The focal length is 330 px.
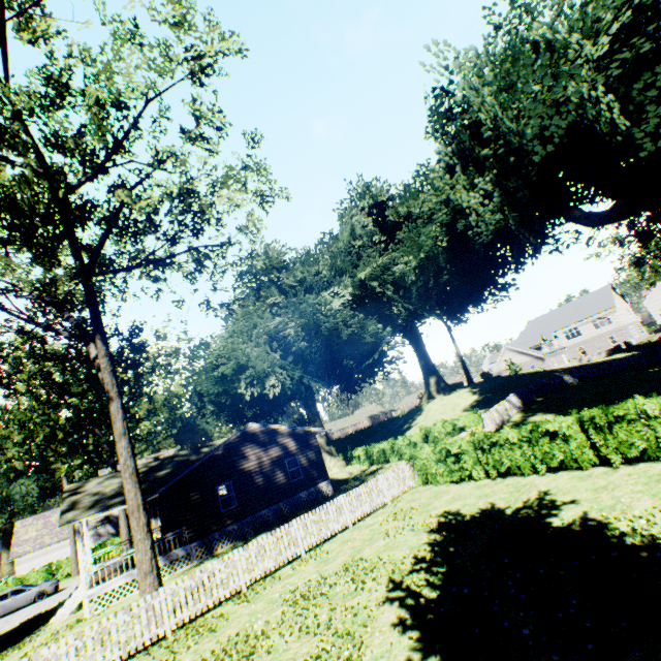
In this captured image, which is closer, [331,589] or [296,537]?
[331,589]

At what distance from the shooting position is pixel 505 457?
1357 centimetres

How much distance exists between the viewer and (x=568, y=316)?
64875mm

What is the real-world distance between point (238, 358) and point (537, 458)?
24582 millimetres

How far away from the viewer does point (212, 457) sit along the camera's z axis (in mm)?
21734

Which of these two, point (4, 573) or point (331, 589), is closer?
point (331, 589)

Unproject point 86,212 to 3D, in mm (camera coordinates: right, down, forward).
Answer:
(-9637, -4666, 13039)

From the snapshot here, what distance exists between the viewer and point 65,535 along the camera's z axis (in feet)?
146

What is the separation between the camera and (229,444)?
22.6 metres

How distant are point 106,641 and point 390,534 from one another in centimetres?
924

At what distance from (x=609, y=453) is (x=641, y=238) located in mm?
44889

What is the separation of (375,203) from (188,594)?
39.4 meters

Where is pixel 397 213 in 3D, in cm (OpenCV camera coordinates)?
(813, -1431, 4034)

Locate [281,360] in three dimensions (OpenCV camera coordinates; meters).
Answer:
(-4.83, 3.00, 32.56)

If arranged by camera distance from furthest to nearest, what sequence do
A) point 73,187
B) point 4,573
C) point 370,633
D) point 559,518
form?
point 4,573 → point 73,187 → point 559,518 → point 370,633

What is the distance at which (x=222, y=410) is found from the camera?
3738cm

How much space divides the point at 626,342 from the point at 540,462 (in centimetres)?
5653

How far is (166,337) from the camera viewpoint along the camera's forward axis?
43406 mm

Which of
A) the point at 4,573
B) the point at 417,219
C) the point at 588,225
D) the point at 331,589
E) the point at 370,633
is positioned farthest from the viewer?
the point at 4,573

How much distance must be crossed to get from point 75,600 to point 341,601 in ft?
60.5

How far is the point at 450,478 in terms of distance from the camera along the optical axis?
15.8m

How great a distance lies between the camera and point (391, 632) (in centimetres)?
671

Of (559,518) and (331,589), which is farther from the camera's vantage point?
(331,589)
